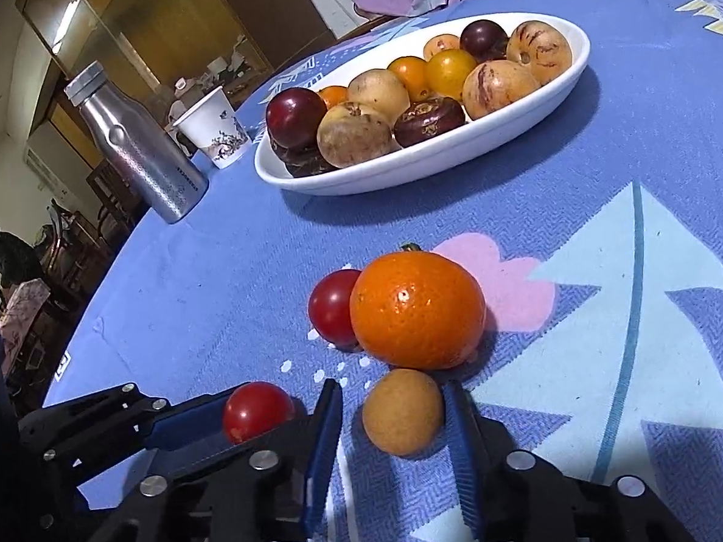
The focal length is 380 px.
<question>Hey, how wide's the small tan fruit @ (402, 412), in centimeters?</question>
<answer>2.5 centimeters</answer>
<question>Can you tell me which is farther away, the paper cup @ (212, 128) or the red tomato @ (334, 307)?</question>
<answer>the paper cup</answer>
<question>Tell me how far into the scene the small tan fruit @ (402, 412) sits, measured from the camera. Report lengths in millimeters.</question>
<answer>109 millimeters</answer>
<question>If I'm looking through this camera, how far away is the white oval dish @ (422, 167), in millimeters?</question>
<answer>168 millimeters</answer>
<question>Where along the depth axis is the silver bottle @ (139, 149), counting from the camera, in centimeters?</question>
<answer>30.5 centimeters</answer>
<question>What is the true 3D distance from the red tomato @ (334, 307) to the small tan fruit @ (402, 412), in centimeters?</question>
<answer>5.2 centimeters</answer>
